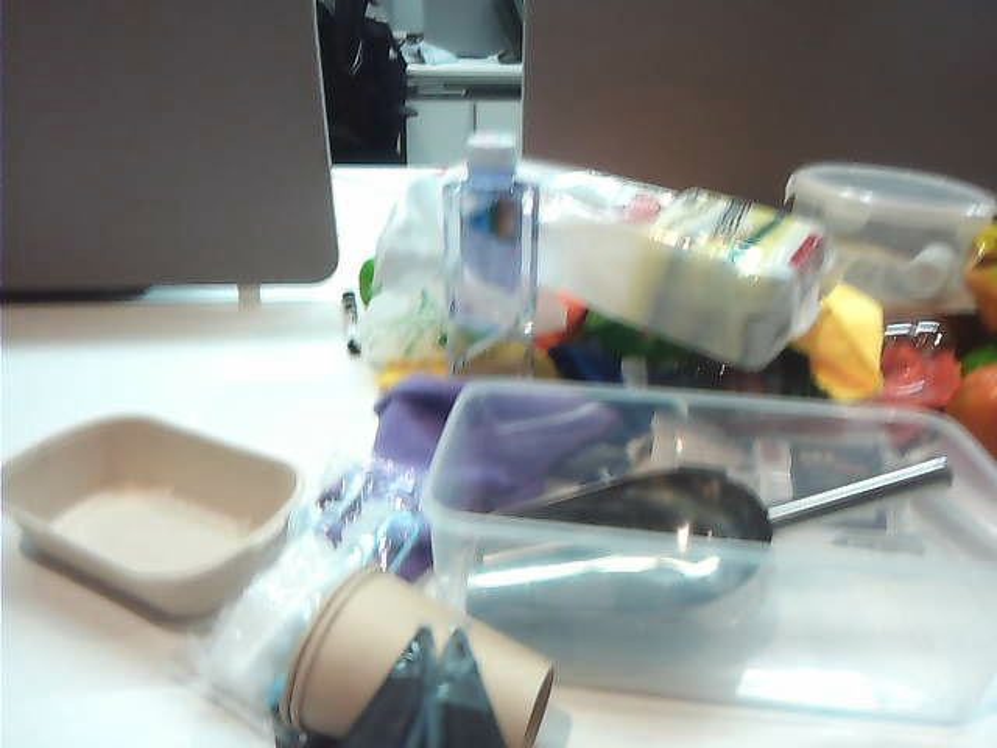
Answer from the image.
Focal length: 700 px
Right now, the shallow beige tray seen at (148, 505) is 17.5 inches from the gripper tips.
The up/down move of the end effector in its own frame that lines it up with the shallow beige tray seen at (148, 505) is 8.8 inches down.
